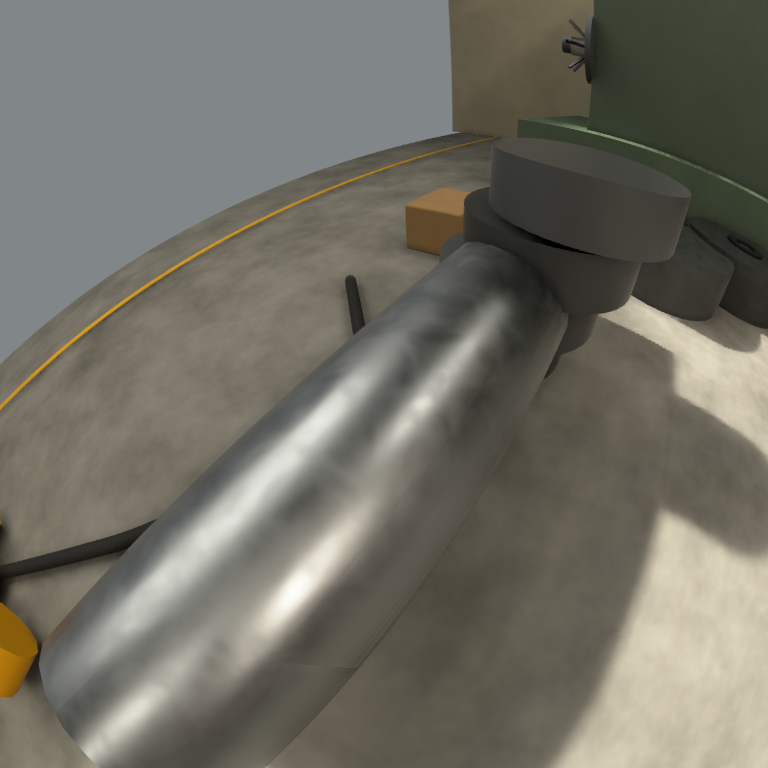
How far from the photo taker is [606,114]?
1.279 m

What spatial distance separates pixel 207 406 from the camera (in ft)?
2.657

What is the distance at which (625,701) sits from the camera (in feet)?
1.038

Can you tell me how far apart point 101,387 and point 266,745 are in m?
1.099

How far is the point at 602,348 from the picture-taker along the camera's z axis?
2.815 feet

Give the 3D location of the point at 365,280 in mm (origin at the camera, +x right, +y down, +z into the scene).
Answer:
(-60, -337, 1147)

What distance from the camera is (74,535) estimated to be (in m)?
0.560

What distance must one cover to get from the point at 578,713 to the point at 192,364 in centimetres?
116.4

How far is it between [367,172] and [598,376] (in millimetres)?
2150

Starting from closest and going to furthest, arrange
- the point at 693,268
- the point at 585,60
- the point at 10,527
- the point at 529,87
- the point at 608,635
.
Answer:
the point at 608,635, the point at 10,527, the point at 693,268, the point at 585,60, the point at 529,87

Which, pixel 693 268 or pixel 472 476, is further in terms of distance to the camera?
pixel 693 268

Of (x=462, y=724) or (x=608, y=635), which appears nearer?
(x=462, y=724)

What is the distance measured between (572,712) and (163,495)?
85.0 cm

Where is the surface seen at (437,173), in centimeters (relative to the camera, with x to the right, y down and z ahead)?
(35.7, -140.5, 212.1)

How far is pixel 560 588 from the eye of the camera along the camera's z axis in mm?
478

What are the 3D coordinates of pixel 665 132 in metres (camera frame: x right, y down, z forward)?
(1.445, -1.291, 1.133)

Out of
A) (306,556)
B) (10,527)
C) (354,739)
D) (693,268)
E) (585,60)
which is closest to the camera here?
(306,556)

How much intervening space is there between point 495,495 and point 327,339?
1.906 ft

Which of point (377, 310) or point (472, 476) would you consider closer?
point (472, 476)

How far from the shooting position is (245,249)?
4.722 ft

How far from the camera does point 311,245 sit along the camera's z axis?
138.5cm

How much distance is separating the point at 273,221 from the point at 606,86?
1920 mm

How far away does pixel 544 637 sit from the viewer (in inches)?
16.79
